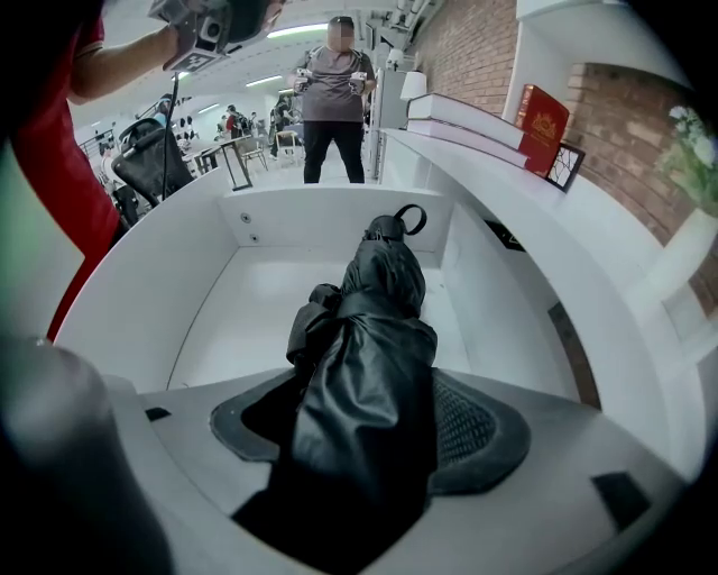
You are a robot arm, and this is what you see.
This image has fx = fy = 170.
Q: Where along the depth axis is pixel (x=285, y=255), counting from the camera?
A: ~20.7 centimetres
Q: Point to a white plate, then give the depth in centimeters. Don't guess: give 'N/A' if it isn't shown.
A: N/A
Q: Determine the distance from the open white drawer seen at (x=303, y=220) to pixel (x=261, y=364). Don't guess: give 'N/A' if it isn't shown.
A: ~15.9 centimetres
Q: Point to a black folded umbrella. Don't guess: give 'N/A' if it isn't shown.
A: (x=376, y=326)
